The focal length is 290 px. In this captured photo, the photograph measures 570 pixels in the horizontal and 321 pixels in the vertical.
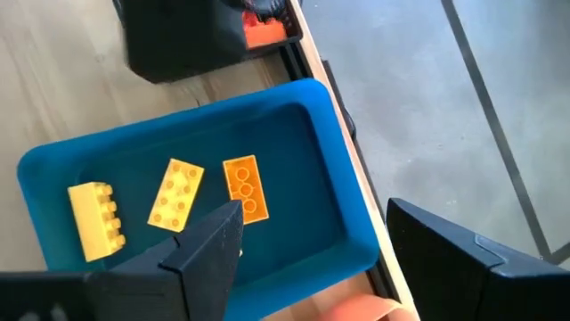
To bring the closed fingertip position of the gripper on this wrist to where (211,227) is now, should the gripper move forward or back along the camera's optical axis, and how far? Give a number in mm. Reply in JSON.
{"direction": "back", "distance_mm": 29}

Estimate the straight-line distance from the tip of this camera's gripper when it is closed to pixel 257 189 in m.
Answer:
0.19

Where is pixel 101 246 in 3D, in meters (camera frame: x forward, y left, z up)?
(0.243, 0.160, -0.072)

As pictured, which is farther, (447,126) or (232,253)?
(447,126)

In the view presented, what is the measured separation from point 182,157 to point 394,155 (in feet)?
3.92

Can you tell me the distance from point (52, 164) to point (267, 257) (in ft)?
0.69

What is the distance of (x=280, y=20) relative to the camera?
0.31 meters

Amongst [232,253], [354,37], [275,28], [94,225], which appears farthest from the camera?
[354,37]

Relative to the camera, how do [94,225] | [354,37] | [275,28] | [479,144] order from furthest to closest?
[479,144], [354,37], [275,28], [94,225]

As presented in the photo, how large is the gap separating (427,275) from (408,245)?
0.036ft

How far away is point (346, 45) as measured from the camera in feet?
4.30

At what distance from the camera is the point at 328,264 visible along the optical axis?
1.001 ft

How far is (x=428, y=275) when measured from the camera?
0.261 feet

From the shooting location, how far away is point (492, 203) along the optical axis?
1463mm

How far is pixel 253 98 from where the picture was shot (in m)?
0.26

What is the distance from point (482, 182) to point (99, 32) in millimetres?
1670

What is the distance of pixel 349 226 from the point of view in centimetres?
32.0

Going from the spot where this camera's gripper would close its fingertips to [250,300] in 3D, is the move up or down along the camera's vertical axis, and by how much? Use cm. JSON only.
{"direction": "down", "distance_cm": 11.8}

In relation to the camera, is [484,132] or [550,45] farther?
[550,45]

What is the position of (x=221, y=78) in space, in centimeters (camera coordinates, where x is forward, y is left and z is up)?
(31.5, 7.5, 9.2)

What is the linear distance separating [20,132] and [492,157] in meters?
1.79

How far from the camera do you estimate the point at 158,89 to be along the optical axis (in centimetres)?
29.6

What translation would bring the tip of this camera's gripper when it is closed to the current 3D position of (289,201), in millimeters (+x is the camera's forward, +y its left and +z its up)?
(213, 11, -25)

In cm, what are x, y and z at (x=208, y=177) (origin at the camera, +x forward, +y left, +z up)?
(30.1, 8.5, -1.7)

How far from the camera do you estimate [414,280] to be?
0.09m

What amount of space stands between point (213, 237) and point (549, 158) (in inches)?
83.91

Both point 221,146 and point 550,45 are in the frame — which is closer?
point 221,146
